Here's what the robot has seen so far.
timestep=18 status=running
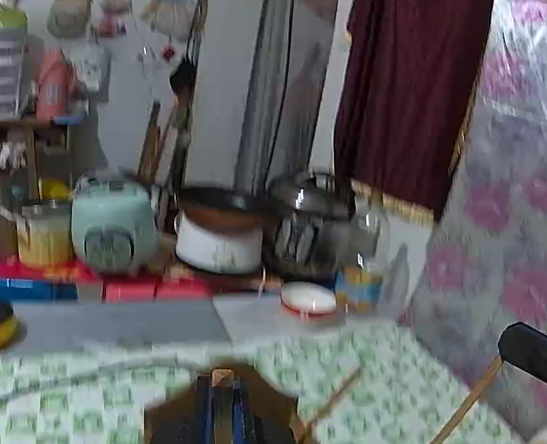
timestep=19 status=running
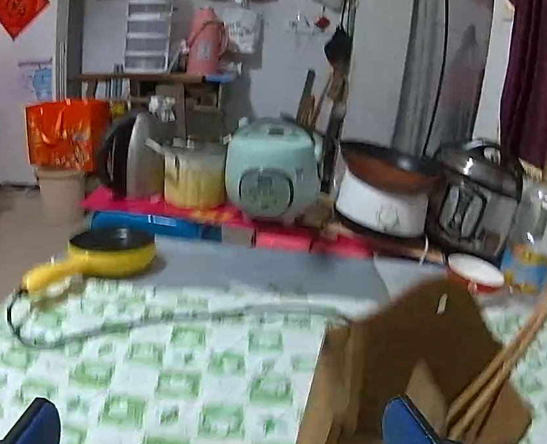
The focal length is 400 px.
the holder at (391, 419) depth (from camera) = 104 millimeters.
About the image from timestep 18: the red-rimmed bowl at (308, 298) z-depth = 856 millimeters.
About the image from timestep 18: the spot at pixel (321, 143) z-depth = 1434 millimeters.
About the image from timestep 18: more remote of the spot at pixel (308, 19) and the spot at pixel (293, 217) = The spot at pixel (308, 19).
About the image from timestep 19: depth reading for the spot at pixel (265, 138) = 886 millimeters.
